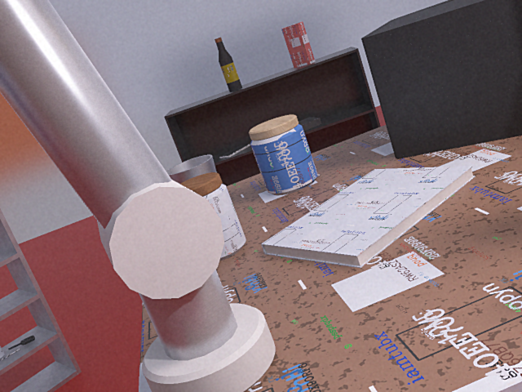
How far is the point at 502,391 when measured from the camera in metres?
0.368

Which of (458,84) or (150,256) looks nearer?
(150,256)

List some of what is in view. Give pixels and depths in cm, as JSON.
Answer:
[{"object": "jar", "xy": [283, 155], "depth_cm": 89.5}]

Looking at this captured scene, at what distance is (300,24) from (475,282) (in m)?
2.109

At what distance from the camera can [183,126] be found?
2.683 metres

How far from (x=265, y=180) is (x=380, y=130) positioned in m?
0.301

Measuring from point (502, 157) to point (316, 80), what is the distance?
1.936m

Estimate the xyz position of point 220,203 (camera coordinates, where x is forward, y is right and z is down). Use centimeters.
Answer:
(72.8, -5.1, 1.0)

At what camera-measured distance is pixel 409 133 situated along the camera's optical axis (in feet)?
2.859

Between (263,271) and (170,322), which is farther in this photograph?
(263,271)

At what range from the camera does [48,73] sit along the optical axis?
1.275 ft

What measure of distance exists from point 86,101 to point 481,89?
0.592 meters

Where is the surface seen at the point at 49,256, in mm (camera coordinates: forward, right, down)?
(4199, -1542, 443)

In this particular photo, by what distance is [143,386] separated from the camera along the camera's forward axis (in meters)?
0.517

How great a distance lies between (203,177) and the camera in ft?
2.465

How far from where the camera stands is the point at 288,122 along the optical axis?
893 mm

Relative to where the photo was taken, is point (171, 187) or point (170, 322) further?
point (170, 322)

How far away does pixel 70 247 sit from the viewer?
4235 mm
